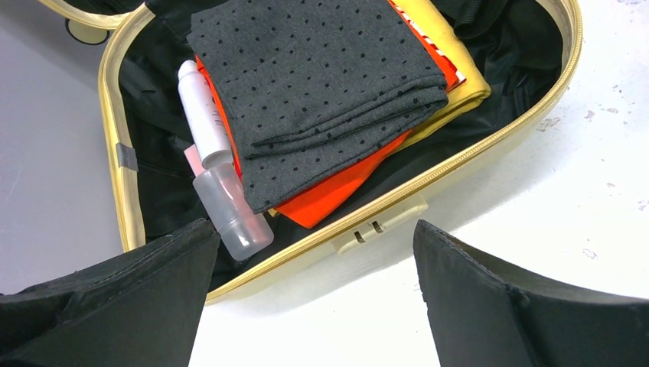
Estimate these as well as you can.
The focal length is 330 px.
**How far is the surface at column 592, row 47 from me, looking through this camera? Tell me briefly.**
Somewhere near 31.8 cm.

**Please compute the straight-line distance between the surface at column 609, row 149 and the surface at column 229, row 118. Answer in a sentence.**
They're about 35.6 cm apart.

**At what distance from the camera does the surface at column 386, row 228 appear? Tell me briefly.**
Looks like 25.4 cm.

